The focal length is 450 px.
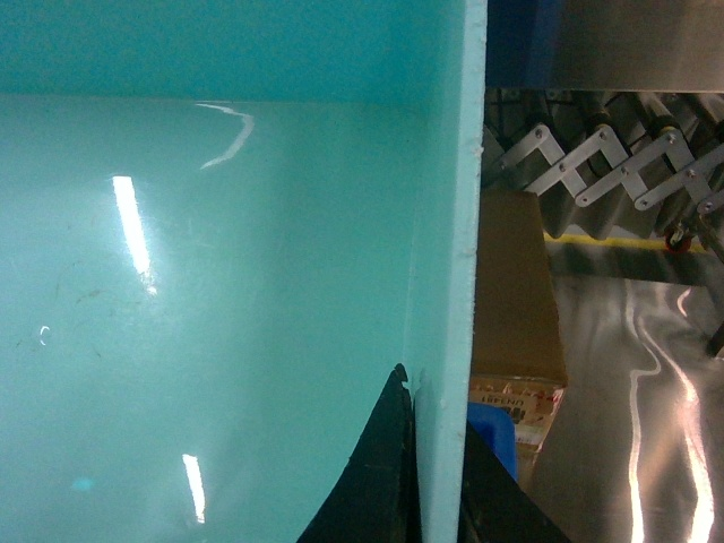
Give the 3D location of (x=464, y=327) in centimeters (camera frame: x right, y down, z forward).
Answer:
(1.4, 0.7, 6.8)

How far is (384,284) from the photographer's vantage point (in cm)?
16.7

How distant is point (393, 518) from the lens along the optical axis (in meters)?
0.06

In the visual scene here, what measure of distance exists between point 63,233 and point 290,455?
0.13 metres

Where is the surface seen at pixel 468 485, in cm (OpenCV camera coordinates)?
(1.4, 3.0, 6.6)

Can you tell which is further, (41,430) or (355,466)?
(41,430)

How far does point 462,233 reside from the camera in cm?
6.6

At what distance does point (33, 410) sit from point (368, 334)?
128mm

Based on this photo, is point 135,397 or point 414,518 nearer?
point 414,518

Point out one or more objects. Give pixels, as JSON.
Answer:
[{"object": "cardboard box", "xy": [515, 295]}, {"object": "expanding roller conveyor", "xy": [611, 147]}]

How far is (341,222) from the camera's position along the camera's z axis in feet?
0.58

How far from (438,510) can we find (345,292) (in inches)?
4.30

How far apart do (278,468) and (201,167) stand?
0.394 ft

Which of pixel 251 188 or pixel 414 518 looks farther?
pixel 251 188

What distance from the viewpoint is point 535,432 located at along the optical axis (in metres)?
0.90

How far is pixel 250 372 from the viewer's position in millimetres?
166

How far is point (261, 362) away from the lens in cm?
16.7

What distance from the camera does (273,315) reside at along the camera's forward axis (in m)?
0.17
